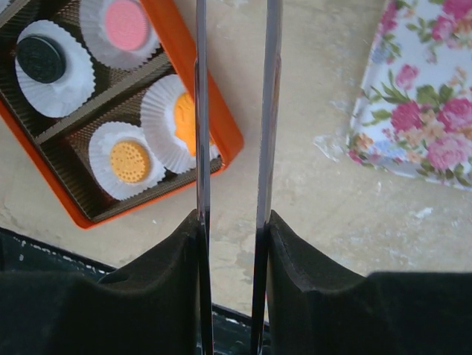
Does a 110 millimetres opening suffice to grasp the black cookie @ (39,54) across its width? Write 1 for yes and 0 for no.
1

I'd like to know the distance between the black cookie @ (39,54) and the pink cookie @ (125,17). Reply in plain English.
My estimate is 100 millimetres.

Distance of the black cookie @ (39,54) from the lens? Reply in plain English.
Maybe 321 millimetres.

